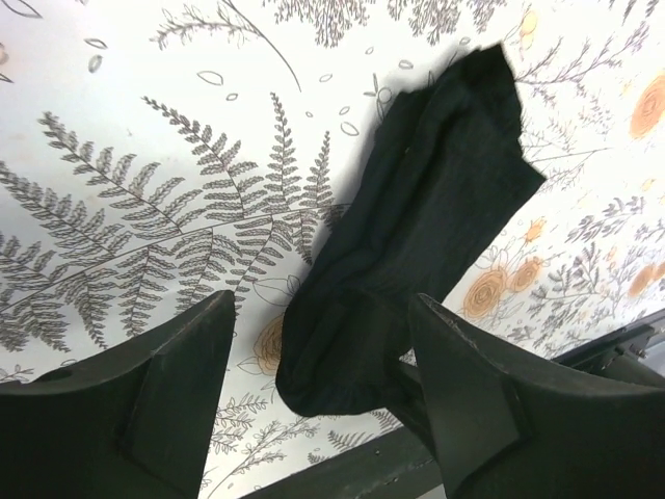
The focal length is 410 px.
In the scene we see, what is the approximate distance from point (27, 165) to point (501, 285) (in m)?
0.27

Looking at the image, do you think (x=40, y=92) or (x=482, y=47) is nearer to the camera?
(x=40, y=92)

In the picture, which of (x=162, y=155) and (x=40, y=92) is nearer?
(x=40, y=92)

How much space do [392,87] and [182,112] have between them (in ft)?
0.28

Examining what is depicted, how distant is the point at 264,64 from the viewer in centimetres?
14.2

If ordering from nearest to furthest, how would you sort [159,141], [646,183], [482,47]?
[159,141] → [482,47] → [646,183]

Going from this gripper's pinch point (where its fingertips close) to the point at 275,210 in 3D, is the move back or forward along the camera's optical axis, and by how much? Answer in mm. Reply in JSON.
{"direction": "forward", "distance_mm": 21}

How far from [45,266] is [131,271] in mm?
27

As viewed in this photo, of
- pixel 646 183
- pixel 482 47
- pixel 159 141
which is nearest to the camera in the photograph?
pixel 159 141

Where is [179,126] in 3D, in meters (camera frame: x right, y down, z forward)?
(-0.049, -0.043, 0.137)

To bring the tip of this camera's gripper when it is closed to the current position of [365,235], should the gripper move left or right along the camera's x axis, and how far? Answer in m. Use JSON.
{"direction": "right", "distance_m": 0.021}

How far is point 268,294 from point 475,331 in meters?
0.11

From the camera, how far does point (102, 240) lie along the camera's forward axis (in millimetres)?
142

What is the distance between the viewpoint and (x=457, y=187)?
0.20 m

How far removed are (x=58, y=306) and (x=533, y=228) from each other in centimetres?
27.1

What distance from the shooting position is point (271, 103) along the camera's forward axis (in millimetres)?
149

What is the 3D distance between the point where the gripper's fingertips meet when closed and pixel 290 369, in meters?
0.05

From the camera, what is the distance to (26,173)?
12.2 cm

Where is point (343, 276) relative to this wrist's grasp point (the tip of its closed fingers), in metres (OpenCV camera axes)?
(0.010, -0.007, 0.040)

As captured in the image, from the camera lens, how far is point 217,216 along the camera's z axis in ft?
0.52

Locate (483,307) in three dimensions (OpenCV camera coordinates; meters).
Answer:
(0.112, 0.038, 0.286)

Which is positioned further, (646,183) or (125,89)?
(646,183)

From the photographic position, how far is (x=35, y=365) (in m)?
0.15

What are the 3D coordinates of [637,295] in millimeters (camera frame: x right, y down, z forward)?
(337, 46, 433)

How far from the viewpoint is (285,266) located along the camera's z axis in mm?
186

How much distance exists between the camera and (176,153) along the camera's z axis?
0.461ft

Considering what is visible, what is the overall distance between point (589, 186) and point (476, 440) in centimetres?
26.6
